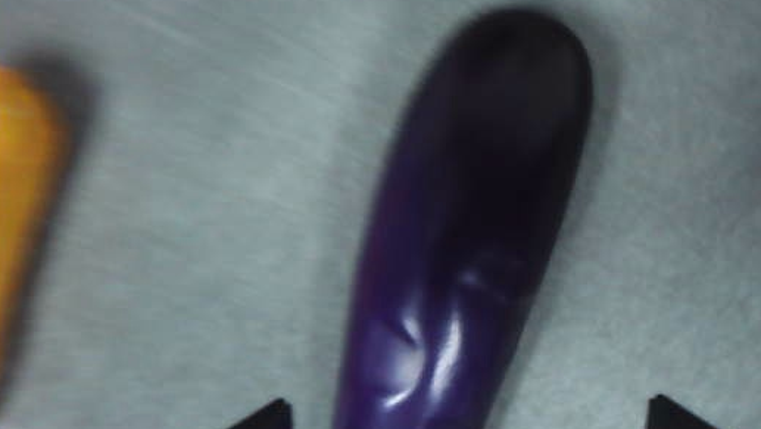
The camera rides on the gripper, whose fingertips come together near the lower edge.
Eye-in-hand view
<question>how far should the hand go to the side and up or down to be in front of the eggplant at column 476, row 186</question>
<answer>0.1cm right; 3.0cm up.</answer>
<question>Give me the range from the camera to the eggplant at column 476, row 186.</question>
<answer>16.4cm.</answer>
